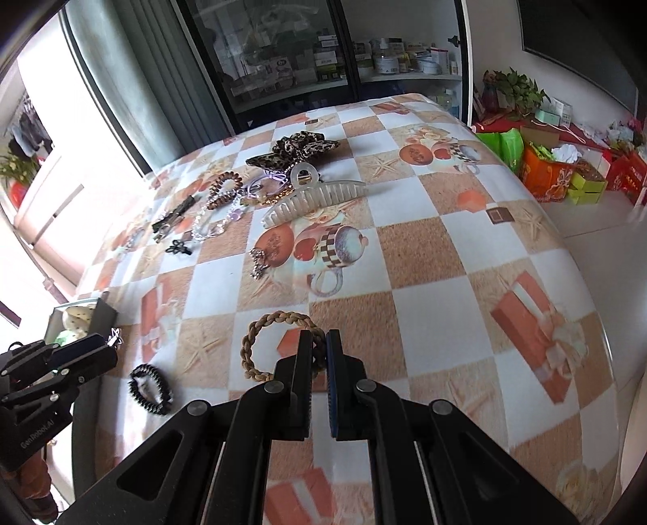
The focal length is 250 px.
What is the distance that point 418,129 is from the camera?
0.29m

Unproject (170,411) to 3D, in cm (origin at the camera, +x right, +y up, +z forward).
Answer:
(-12.4, -11.5, 16.0)

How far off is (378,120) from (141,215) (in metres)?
0.46

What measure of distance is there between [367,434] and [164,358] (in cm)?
20.5

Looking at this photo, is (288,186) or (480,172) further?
(288,186)

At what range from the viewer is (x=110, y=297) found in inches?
10.56

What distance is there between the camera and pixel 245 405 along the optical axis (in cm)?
6.9

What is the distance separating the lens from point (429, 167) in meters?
0.24

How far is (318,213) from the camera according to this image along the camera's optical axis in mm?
247

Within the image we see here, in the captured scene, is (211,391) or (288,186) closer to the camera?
(211,391)

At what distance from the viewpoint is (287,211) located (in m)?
0.24

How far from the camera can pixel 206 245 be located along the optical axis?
26.6 cm

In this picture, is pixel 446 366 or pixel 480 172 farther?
pixel 480 172

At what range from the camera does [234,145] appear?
43.1 cm

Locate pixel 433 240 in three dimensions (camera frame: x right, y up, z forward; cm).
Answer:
(9.8, 3.0, 19.2)

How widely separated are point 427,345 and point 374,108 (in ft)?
1.41

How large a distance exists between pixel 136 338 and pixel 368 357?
24.0 cm
